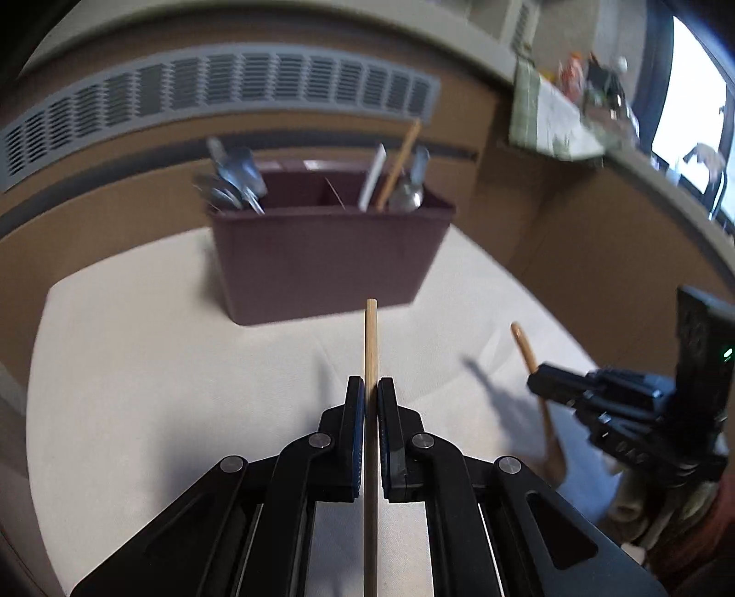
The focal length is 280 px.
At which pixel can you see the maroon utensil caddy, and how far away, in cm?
(322, 257), 20.4 cm

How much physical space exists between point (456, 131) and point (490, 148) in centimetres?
11.2

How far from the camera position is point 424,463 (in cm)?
7.2

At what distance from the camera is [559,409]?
0.772 feet

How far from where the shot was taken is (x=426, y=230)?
223 millimetres

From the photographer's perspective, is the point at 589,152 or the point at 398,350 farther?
the point at 589,152

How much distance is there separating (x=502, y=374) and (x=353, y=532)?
200 millimetres

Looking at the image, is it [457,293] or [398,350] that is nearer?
[398,350]

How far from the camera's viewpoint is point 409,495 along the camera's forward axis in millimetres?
66

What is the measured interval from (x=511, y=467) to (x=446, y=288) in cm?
28.1

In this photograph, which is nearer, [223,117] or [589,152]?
[223,117]

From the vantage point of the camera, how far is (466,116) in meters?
0.369

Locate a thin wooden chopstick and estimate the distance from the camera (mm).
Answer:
(370,335), 139 mm

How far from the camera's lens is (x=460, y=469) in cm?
6.4

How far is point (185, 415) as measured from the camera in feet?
0.546

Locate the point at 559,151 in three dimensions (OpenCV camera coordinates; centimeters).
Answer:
(43.4, -36.4, 46.1)

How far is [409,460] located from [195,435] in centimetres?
16.5

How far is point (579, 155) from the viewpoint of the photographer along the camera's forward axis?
0.462 meters

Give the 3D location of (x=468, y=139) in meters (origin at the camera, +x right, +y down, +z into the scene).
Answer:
(0.174, -0.300, 0.408)
